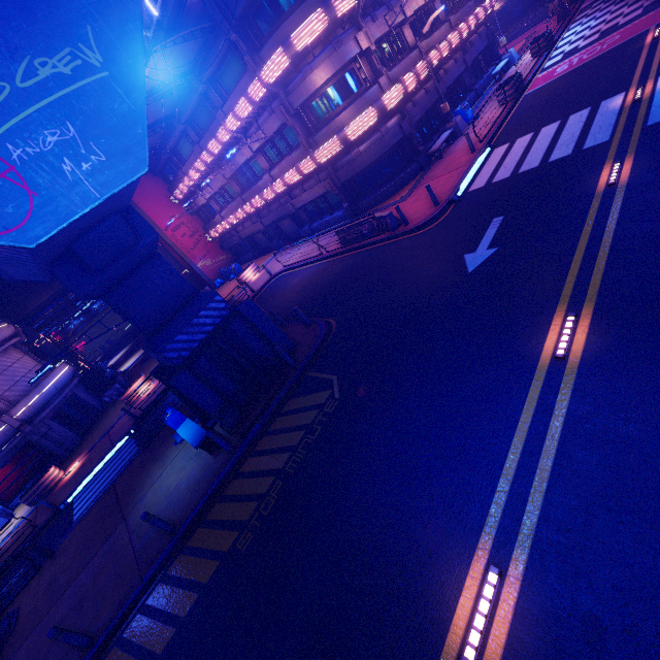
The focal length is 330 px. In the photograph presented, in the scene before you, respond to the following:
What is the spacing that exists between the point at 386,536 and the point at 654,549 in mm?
3703

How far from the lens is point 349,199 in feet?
71.1

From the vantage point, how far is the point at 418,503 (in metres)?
6.08

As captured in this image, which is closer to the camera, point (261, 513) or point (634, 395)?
point (634, 395)

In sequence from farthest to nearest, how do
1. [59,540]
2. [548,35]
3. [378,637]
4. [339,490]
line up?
[548,35], [59,540], [339,490], [378,637]

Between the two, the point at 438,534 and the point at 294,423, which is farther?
the point at 294,423

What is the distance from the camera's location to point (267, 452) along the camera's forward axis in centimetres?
996

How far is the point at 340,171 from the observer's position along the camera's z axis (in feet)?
66.3

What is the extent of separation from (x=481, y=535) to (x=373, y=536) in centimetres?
195

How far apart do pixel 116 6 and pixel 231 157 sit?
1809 centimetres

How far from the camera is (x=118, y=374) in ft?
96.9

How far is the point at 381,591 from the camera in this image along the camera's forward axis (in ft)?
17.8

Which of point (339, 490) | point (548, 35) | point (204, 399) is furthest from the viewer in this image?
point (548, 35)

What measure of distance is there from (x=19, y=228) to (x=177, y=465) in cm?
915

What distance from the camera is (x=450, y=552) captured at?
523 cm

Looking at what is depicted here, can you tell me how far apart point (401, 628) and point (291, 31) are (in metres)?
22.5

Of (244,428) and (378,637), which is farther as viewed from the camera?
(244,428)

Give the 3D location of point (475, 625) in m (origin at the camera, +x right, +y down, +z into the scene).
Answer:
(1.95, 3.94, 4.40)

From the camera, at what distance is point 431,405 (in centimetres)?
748

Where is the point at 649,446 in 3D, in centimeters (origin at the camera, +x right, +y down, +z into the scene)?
(452, 164, 468)

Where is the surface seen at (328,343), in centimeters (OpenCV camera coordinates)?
(-6, 53, 1245)

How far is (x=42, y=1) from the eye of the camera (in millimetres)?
7051

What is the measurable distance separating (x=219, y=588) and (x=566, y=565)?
699cm
